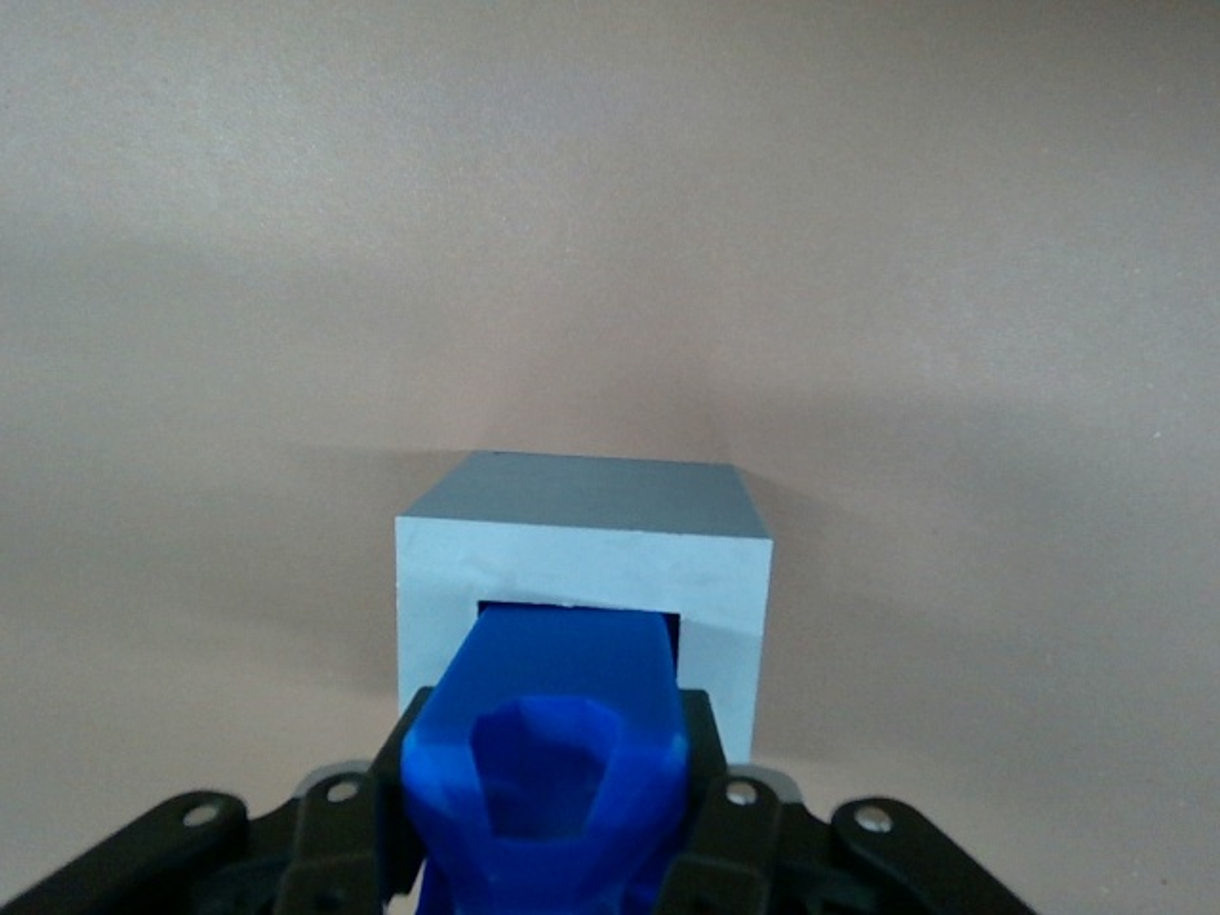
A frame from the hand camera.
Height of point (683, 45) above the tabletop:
0.000 m
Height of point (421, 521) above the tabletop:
0.080 m
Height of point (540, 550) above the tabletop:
0.079 m
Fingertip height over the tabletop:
0.103 m
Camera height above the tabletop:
0.242 m
